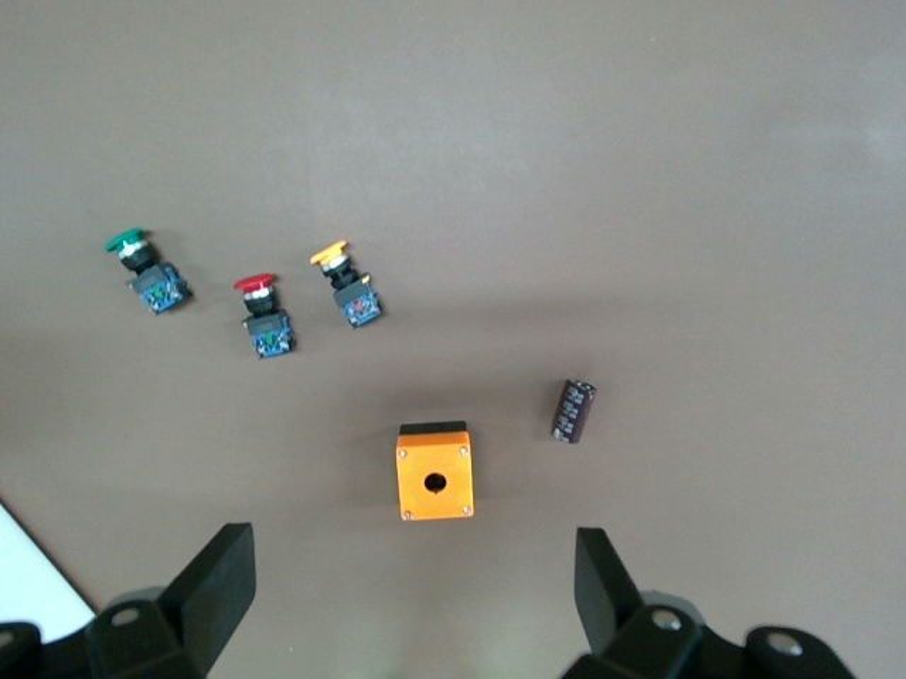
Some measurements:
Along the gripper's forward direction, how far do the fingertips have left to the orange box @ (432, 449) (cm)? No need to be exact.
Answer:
36 centimeters more.
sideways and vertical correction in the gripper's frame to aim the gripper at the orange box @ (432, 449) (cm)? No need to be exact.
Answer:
Shift 1 centimeter left and 9 centimeters down.
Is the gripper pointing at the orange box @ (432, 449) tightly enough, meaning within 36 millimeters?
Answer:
no
